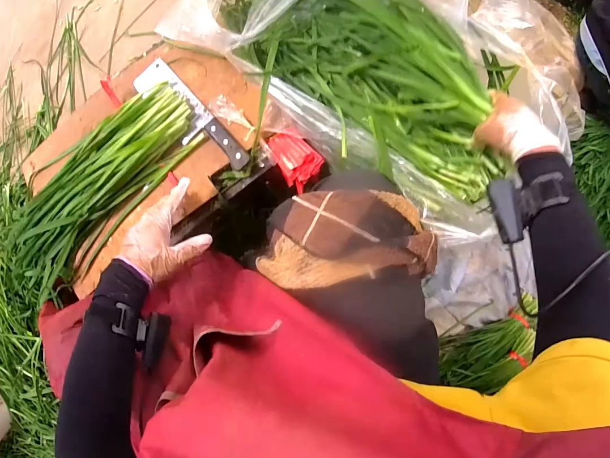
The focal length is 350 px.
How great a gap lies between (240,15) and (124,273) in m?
0.472

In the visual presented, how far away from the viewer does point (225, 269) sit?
0.622 m

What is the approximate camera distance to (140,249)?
1.311 feet

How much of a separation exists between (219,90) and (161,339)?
40.7 centimetres

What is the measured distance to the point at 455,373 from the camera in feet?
2.684

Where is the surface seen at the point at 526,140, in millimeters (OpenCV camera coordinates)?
(246, -100, 325)

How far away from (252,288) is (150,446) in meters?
0.287

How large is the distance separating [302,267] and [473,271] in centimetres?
65.0

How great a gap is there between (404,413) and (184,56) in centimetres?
62.6

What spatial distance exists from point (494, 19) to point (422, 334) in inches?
37.31

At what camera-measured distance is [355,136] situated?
0.493 m

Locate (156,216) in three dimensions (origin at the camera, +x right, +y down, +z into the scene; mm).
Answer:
(-196, -14, 430)

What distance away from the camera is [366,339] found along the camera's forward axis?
41.9 centimetres

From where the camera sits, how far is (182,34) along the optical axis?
456mm

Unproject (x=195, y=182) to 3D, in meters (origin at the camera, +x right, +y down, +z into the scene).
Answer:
(-0.182, -0.074, 0.552)

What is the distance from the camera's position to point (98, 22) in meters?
0.824

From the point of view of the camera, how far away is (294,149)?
1.835ft

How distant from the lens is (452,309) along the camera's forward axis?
34.58 inches
